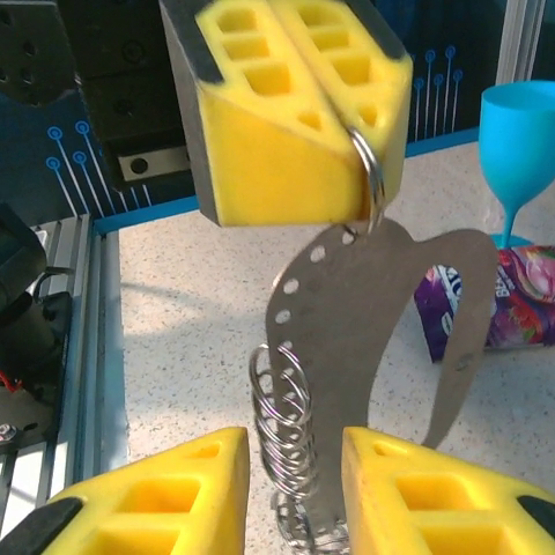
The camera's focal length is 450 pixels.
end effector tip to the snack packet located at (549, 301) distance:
36 cm
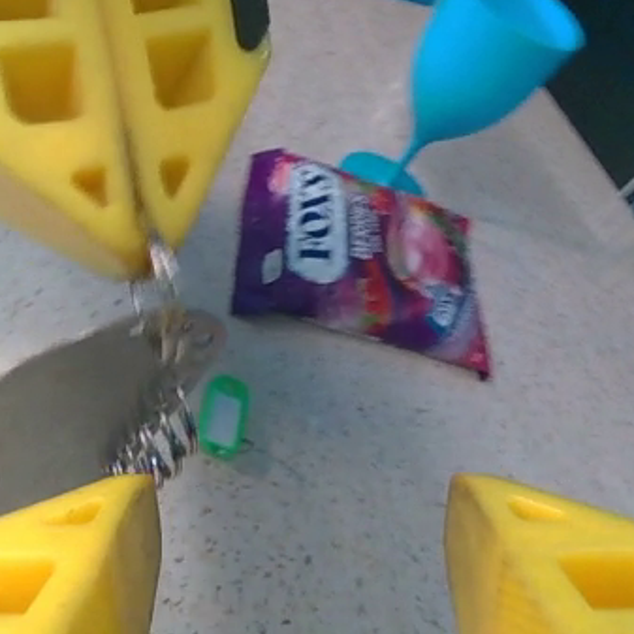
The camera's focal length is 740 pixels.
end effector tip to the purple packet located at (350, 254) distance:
34 cm
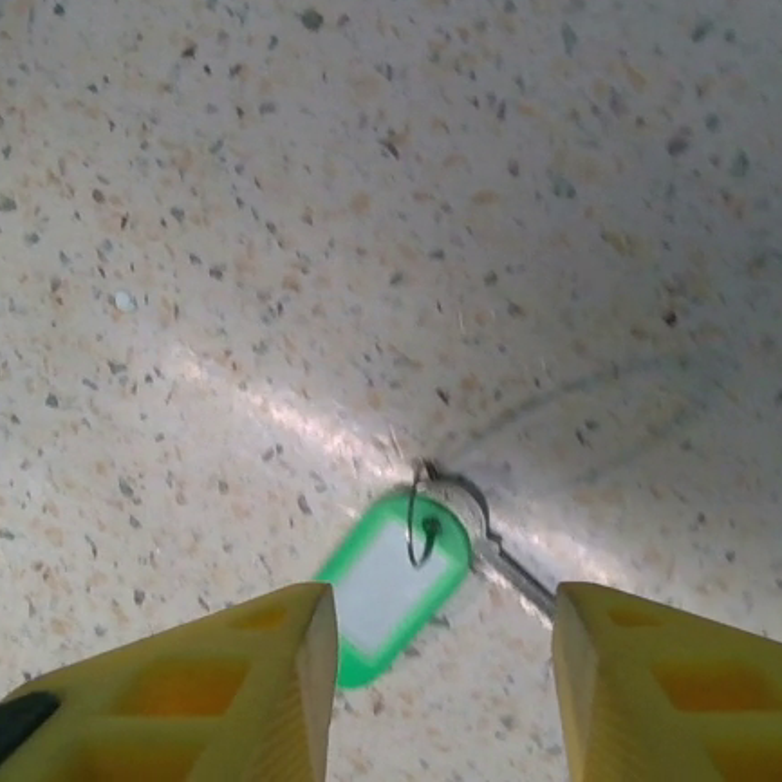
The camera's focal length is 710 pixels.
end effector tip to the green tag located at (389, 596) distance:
5 cm
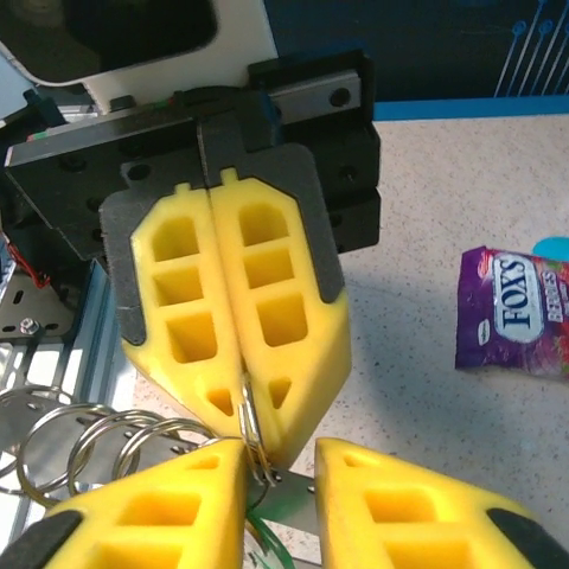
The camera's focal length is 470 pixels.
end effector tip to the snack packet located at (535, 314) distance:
34 cm
